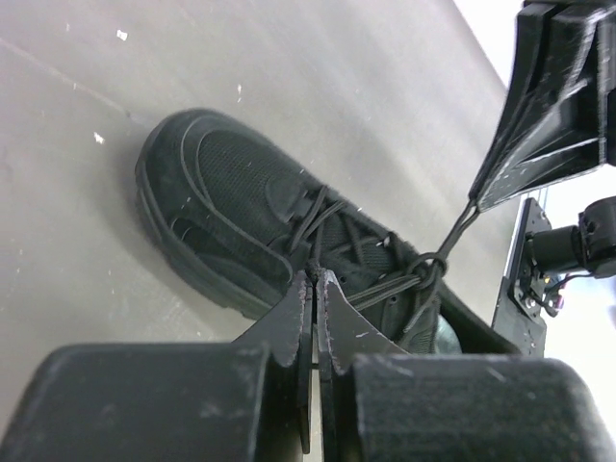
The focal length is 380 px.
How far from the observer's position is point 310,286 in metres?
0.123

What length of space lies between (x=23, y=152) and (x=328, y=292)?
18.3 cm

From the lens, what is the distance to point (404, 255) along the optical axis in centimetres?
20.8

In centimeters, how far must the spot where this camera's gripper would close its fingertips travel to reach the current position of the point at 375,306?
6.2

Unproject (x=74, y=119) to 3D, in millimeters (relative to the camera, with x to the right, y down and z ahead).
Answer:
(-136, -64, 212)

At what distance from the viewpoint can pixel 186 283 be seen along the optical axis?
0.753ft

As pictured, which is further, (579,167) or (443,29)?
(443,29)

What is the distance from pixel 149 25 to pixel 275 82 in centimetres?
10.2

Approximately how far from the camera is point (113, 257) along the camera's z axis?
0.208m

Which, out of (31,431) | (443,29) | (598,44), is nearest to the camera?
(31,431)

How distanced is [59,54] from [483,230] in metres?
0.463

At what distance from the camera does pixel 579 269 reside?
1.562 feet

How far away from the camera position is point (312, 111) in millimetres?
334

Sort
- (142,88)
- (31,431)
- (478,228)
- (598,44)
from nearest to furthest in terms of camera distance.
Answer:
(31,431) → (598,44) → (142,88) → (478,228)

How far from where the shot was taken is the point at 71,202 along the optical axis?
202mm

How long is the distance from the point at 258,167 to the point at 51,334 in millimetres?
132

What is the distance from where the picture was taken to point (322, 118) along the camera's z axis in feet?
1.115

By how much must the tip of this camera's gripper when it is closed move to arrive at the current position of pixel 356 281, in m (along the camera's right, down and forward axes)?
(0.022, 0.007, 0.045)

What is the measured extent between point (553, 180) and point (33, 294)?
0.311 m

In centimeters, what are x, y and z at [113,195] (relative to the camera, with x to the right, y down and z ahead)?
(-11.5, -2.1, 21.5)

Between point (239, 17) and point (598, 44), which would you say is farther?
point (239, 17)

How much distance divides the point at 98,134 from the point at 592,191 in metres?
0.842

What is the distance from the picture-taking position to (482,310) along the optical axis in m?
0.438

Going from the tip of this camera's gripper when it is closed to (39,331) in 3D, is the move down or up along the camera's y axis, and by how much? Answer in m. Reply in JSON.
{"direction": "down", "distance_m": 0.029}

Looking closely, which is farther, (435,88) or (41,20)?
(435,88)

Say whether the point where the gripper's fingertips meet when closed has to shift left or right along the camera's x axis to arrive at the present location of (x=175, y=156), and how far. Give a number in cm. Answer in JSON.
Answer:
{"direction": "left", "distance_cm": 6.9}

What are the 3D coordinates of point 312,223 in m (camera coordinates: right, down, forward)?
(0.000, -0.004, 0.199)
